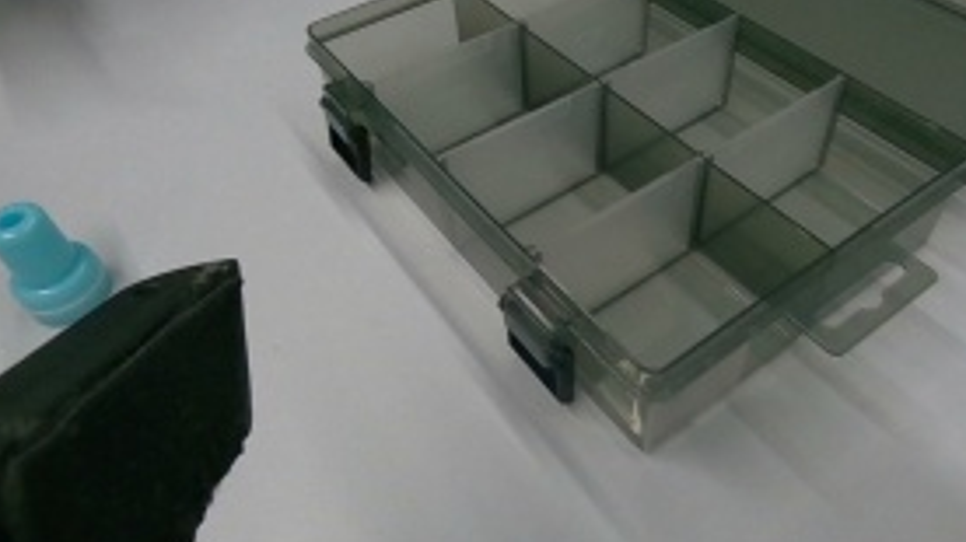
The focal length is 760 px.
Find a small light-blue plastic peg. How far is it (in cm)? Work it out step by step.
Pixel: (61, 277)
Opposite edges: (10, 293), (64, 239)
Size in the image = √((64 - 10)² + (293 - 239)²) = 76 px
Physical size ≈ 2.4 cm
Distance from the camera = focal length · physical size / size in the image = 760 · 2.4 / 76 = 24.0 cm
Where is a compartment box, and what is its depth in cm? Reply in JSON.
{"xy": [649, 61], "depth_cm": 26.2}
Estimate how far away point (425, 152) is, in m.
0.234
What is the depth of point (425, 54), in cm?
32.2
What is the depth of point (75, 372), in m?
0.062
